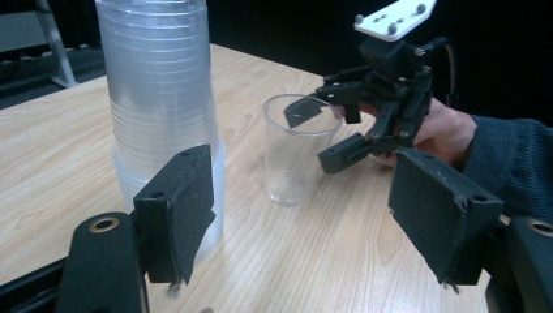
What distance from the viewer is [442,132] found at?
0.970ft

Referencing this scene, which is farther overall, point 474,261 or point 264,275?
point 264,275

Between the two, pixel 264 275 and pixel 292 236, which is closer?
pixel 264 275

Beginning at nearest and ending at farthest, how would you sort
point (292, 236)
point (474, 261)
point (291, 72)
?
point (474, 261) → point (292, 236) → point (291, 72)

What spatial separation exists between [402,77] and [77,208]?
0.317 metres

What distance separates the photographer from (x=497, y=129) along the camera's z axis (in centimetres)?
30.1

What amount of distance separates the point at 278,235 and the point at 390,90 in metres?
0.168

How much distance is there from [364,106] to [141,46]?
23.5 centimetres

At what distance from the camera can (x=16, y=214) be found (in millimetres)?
238

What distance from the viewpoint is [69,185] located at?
270 mm

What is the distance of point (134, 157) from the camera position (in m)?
0.158

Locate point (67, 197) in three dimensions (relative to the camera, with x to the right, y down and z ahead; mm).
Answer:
(-193, 37, 259)

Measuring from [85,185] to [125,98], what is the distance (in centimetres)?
17.8

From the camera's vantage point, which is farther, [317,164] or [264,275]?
[317,164]

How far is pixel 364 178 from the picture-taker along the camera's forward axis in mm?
334

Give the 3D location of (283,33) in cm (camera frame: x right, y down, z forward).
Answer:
(2.5, -43.6, 99.6)

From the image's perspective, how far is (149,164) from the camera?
0.159m

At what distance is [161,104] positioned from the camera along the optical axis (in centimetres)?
14.5

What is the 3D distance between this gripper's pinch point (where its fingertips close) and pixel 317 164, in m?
0.148

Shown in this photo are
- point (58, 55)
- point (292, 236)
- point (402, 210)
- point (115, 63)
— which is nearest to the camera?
point (402, 210)

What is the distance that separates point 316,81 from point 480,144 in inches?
12.39

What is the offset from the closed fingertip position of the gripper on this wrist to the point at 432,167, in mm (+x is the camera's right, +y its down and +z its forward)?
(37, -4, -29)

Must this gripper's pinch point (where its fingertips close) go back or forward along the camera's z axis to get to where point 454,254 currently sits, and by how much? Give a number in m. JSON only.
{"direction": "back", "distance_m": 0.041}

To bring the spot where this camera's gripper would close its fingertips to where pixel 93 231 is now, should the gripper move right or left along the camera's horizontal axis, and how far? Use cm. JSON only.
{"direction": "left", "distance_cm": 5.1}

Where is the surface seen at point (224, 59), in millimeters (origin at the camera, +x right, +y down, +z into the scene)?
(-106, -200, 580)

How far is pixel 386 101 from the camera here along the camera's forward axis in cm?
26.2

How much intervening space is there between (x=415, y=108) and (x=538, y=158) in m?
0.155
